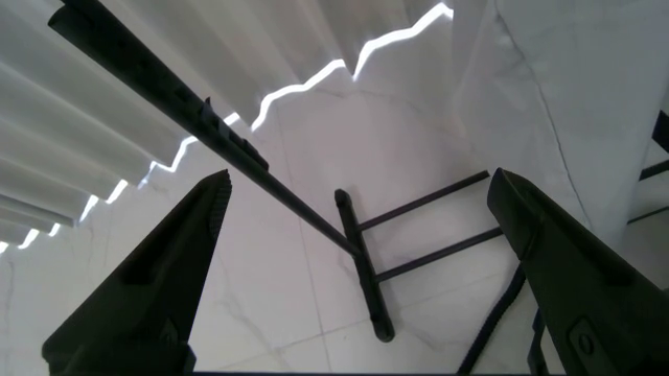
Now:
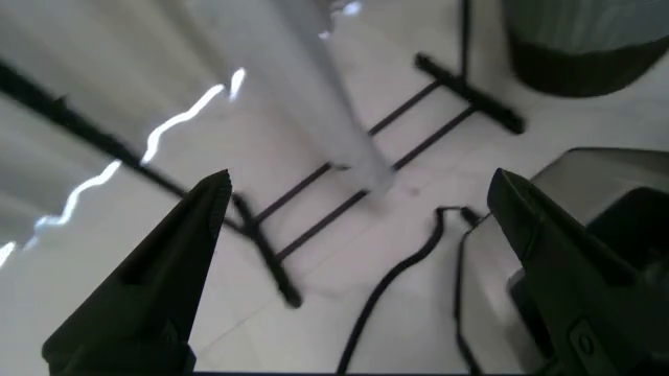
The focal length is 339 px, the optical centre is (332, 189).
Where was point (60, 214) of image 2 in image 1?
[170, 161]
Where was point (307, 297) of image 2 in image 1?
[400, 333]
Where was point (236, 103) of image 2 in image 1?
[357, 84]
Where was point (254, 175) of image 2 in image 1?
[364, 174]
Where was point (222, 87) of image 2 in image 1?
[342, 63]
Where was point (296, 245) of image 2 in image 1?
[402, 270]
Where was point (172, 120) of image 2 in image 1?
[286, 89]
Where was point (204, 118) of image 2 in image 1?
[319, 93]
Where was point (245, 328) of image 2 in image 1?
[326, 341]
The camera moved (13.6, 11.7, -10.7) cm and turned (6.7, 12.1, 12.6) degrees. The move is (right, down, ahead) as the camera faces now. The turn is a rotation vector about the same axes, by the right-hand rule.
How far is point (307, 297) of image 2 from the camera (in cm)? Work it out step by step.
Match in image 1: (400, 333)
Lens distortion: small
With the camera's turn undone = (400, 333) rotated by (-6.7, -12.1, -12.6) degrees = (365, 366)
Parallax in y = 366 − 297 = 69 px
Pixels from centre = 366 − 189 = 177 px
Depth = (focal length × move down − pixels from centre × move ahead) / parallax = (339 × 11.7 − 177 × (-10.7)) / 69 = (3966.3 − (-1893.9)) / 69 = 5860.2 / 69 = 84.9 cm
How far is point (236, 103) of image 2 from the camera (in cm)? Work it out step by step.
Match in image 1: (357, 84)
Lens distortion: small
With the camera's turn undone = (357, 84) rotated by (-6.7, -12.1, -12.6) degrees = (267, 130)
Parallax in x = 267 − 236 = 31 px
Pixels from centre = 267 − 332 = -65 px
Depth = (focal length × move right − pixels from centre × move ahead) / parallax = (339 × 13.6 − (-65) × (-10.7)) / 31 = (4610.4 − 695.5) / 31 = 3914.9 / 31 = 126.3 cm
